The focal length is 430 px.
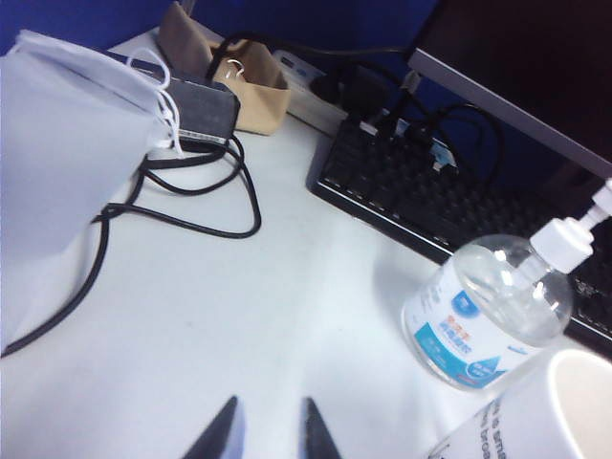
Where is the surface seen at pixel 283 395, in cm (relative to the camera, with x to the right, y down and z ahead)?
(-1.7, 9.2, 24.2)

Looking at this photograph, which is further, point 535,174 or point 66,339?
point 535,174

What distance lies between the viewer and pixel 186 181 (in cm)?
33.4

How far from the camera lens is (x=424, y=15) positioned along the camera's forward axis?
1.715 feet

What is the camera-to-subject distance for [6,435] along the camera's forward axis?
0.170m

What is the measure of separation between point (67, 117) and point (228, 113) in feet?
0.431

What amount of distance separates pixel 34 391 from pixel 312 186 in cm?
27.4

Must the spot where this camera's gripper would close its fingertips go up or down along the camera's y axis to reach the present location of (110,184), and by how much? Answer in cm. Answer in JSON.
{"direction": "up", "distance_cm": 6.5}

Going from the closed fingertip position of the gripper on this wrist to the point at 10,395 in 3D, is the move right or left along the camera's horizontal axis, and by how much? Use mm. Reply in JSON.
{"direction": "left", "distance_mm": 118}

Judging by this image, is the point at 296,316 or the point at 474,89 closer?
the point at 296,316

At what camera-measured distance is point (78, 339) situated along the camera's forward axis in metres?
0.211

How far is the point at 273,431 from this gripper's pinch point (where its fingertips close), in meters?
0.146

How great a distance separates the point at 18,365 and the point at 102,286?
0.187 feet

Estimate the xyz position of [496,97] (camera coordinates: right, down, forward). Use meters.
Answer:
(0.161, -0.118, 0.384)

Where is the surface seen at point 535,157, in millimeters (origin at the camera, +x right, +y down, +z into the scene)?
(289, -96, 571)

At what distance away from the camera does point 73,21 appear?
0.328 meters

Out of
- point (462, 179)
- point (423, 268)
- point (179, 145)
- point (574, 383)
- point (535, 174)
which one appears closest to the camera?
point (574, 383)

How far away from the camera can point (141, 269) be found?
0.843 ft

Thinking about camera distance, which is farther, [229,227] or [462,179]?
[462,179]

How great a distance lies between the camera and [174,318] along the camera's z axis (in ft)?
0.801

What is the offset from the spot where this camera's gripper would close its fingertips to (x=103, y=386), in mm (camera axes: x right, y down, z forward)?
(-88, 34, 106)

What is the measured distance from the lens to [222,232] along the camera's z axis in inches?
12.12

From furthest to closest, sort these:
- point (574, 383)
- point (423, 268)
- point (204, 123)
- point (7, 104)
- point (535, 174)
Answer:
point (535, 174) → point (423, 268) → point (204, 123) → point (7, 104) → point (574, 383)

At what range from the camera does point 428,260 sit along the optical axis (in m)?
0.424

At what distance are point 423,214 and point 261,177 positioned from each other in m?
0.157

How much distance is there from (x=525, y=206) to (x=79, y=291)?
0.473 metres
